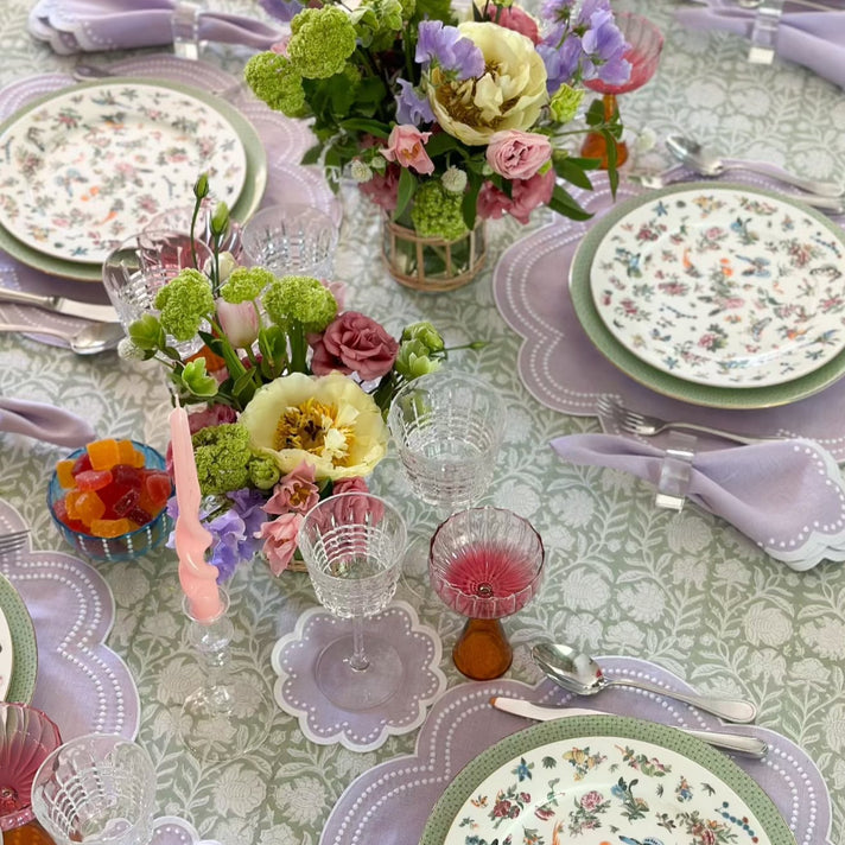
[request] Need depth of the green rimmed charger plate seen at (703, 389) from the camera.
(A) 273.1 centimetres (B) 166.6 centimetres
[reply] (B) 166.6 centimetres
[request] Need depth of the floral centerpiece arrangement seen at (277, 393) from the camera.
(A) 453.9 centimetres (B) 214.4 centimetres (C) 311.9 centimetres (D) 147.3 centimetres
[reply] (D) 147.3 centimetres
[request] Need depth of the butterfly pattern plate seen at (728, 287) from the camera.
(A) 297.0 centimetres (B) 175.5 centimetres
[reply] (B) 175.5 centimetres
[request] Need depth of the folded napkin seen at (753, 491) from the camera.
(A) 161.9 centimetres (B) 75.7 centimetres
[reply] (A) 161.9 centimetres
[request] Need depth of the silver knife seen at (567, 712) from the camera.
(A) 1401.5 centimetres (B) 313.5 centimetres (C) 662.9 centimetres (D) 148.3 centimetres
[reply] (D) 148.3 centimetres
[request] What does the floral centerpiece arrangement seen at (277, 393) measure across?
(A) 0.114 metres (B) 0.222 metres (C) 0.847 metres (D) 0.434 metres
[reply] (B) 0.222 metres
